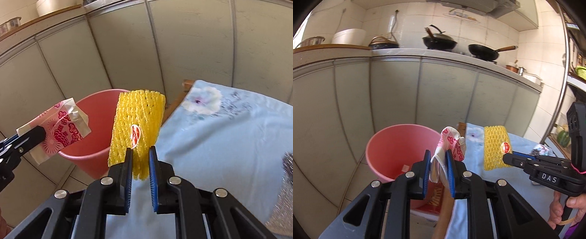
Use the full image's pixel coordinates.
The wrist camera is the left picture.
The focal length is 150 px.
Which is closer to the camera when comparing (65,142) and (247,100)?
(65,142)

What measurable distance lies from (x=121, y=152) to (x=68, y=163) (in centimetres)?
76.8

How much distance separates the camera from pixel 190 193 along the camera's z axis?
0.07 meters

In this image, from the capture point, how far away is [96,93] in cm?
40.3

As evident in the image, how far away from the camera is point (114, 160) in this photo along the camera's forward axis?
13.3cm

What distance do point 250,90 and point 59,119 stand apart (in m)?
0.85

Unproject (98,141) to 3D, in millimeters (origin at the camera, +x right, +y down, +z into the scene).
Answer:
(-150, 70, 452)

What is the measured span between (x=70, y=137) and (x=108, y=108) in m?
0.27

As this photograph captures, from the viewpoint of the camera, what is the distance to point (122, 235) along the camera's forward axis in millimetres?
151

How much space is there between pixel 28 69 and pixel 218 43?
854 millimetres

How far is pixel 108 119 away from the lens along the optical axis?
0.45 m

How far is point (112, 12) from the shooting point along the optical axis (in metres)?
0.65

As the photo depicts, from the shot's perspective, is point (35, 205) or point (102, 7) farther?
point (102, 7)

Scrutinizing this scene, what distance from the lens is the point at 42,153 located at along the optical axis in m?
0.14

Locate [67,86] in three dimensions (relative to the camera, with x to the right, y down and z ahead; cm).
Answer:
(-40.4, -16.5, 68.6)

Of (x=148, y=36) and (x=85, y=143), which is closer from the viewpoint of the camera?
(x=85, y=143)

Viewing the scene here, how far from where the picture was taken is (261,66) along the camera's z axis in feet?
1.81
